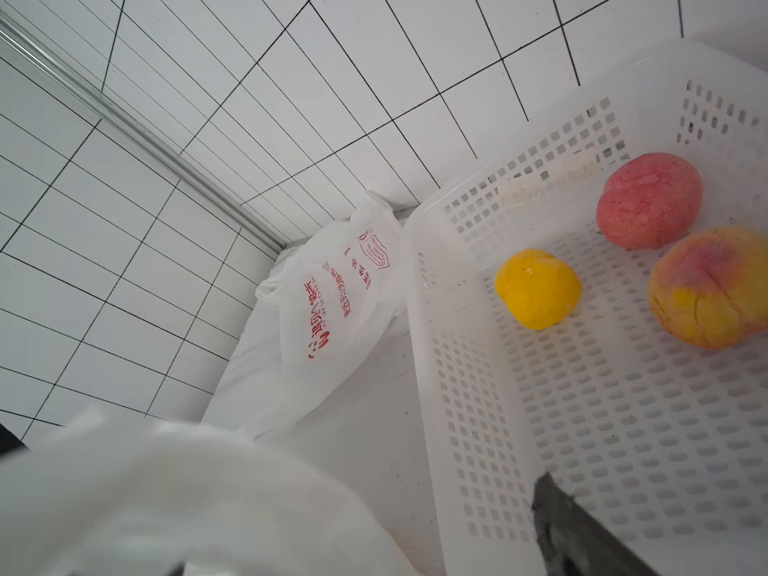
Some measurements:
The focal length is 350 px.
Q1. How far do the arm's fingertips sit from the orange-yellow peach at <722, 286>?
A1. 10.1in

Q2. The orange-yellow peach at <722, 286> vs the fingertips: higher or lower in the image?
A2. higher

